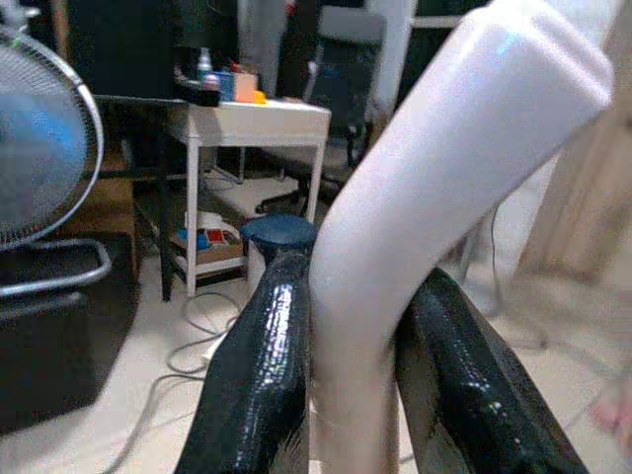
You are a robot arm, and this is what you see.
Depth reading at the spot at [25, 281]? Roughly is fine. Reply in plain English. 81 centimetres from the camera.
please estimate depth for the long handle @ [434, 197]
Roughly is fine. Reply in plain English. 6 centimetres, roughly.
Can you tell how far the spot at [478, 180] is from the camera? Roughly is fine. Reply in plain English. Close to 6 centimetres.
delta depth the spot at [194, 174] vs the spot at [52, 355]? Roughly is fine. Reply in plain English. The spot at [194, 174] is 36 centimetres farther back.
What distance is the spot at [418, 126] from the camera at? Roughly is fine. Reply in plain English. Its depth is about 6 centimetres.
